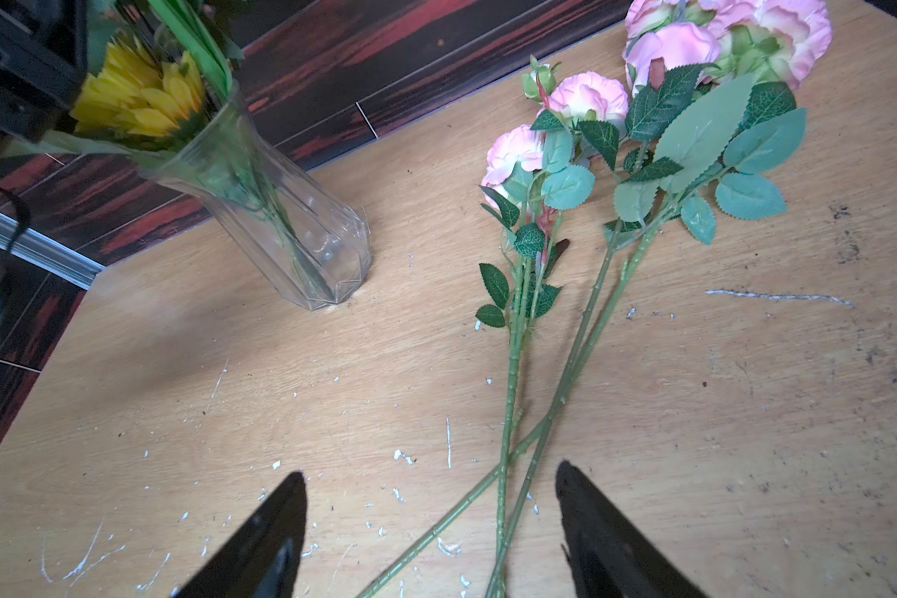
Should a person facing the camera turn right to look at the vase?
A: no
B: yes
B
Compared with panning left, does panning the camera right carry less or more chance of the vase blocking the middle of the view?
A: more
B: less
B
